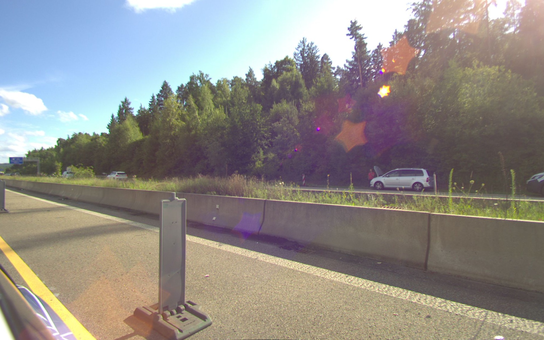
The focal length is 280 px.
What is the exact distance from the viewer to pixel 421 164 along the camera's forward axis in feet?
81.0

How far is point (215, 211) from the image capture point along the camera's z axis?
7872 mm

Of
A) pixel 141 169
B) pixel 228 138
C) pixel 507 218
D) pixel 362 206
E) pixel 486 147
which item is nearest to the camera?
pixel 507 218

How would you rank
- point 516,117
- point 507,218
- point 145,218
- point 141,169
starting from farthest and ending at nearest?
point 141,169
point 516,117
point 145,218
point 507,218

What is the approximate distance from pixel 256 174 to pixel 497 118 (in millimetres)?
24594

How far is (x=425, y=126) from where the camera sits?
1086 inches

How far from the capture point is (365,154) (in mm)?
26736

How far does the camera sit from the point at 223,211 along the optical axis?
25.0 feet

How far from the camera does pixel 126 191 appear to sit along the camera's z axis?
11910 millimetres

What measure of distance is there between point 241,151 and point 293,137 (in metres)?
9.02

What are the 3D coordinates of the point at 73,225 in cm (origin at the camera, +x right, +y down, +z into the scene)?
(-565, 161, 824)

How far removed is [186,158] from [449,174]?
36.4m

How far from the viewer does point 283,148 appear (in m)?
36.8

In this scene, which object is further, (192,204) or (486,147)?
(486,147)

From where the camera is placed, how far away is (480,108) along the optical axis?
19854 mm

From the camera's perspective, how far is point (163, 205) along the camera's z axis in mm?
9722

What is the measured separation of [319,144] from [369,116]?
758 cm

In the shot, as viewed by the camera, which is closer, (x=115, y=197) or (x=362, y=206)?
(x=362, y=206)

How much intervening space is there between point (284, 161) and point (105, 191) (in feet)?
76.0

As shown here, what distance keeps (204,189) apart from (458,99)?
22857mm

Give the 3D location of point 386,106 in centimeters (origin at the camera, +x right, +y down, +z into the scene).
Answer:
(1038, -536, 2482)

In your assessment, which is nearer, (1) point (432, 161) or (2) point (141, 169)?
(1) point (432, 161)

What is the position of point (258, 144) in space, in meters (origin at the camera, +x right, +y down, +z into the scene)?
(-1.29, -3.40, 39.82)
